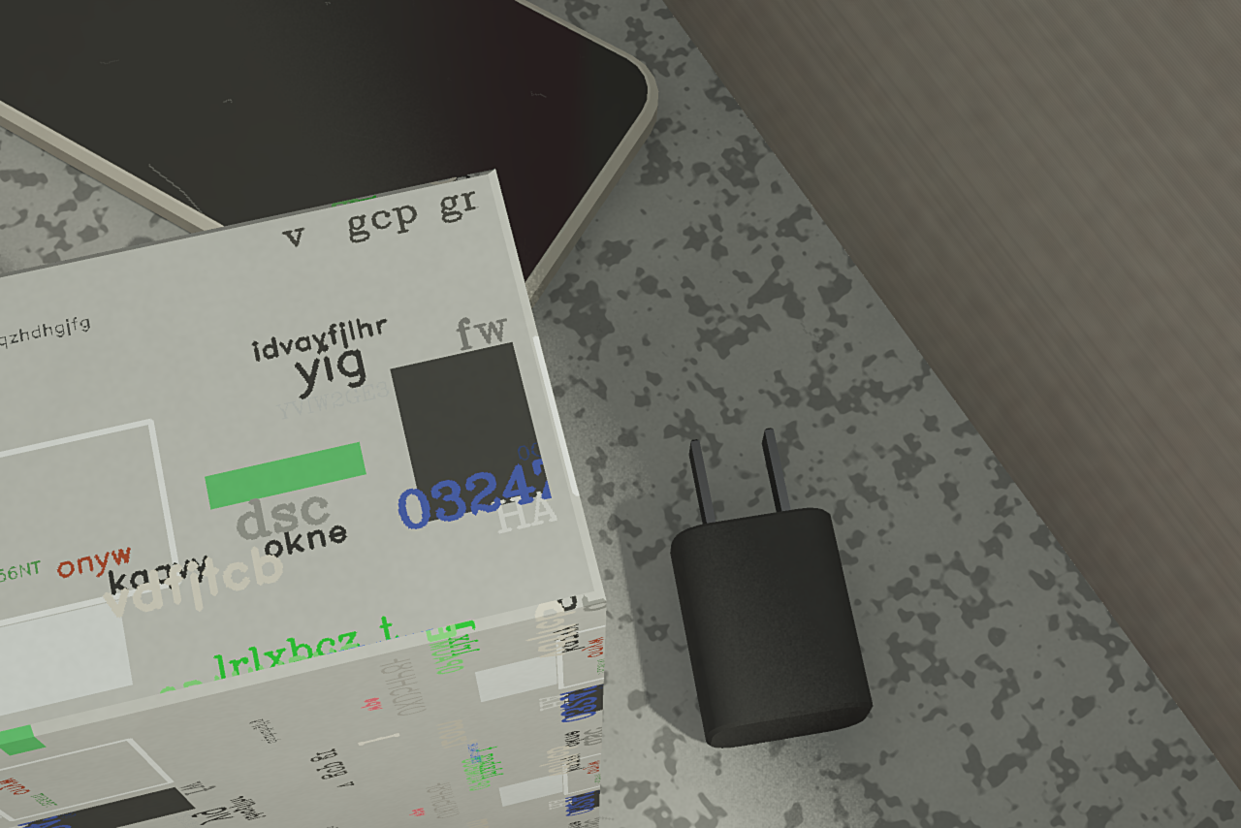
Input: Depth of point <1135, 589> from the viewer?
Output: Its depth is about 321 mm.
Input: What depth does the camera see the plug located at <768, 619> at?
Output: 316 mm from the camera.
Input: Say the depth of point <253, 32>.
Output: Depth: 365 mm.
Input: At what distance from the camera does point <448, 323> appear?
Output: The depth is 167 mm.
Input: In this picture, how far from the camera is point <1022, 455>?
Output: It's 335 mm away.
Input: Please report the distance between the lens and point <742, 720>.
Output: Roughly 310 mm.
Input: What's the camera depth reading for point <271, 358>?
Output: Around 166 mm.
